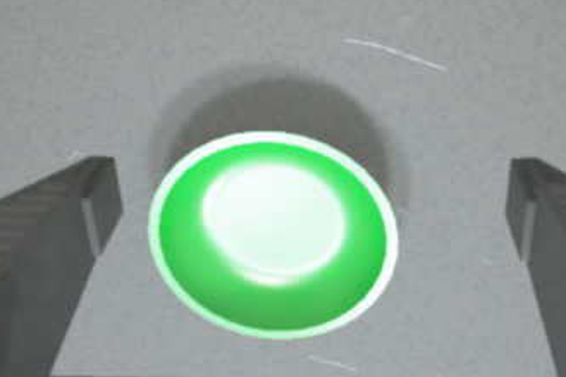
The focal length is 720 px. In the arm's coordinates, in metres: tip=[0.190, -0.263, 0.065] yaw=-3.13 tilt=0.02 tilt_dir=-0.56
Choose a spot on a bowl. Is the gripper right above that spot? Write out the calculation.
Bowl: at (272, 234)
Spot straight below the gripper: (322, 89)
Gap right in the picture ~ -0.019 m
Gap up in the picture ~ -0.053 m
Picture right, in the arm's axes = (cos(yaw), sin(yaw)) = (cos(-3.13), sin(-3.13)) = (-1.000, -0.012)
Picture up, in the arm's axes = (-sin(yaw), cos(yaw)) = (0.012, -1.000)
Move = gap right * picture right + gap up * picture up = -0.019 * (-1.000, -0.012) + (-0.053) * (0.012, -1.000) = (0.018, 0.053) m
New position = tip + move = (0.190, -0.263) + (0.018, 0.053) = (0.208, -0.210) m
Length of the move = sqrt(0.018**2 + 0.053**2) = 0.056 m
Lined up (within 0.02 m)? 0.056 >= 0.02, so no
